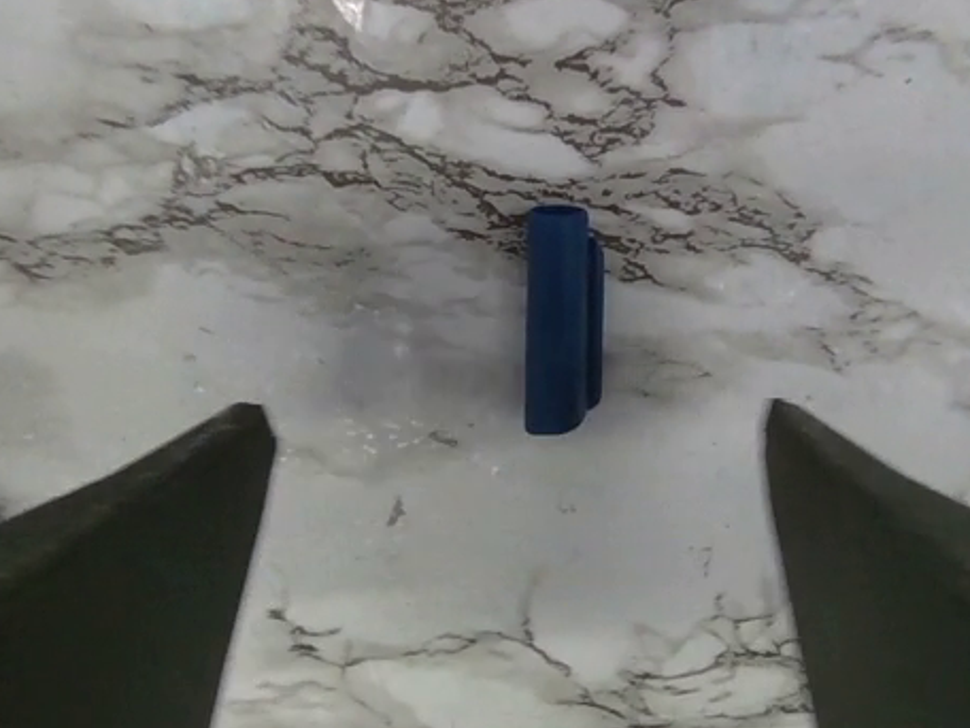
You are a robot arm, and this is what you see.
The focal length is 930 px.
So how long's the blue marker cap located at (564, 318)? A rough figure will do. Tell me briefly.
The length of the blue marker cap located at (564, 318) is about 0.04 metres.
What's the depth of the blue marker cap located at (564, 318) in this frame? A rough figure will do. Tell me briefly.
The camera sees the blue marker cap located at (564, 318) at a depth of 0.17 metres.
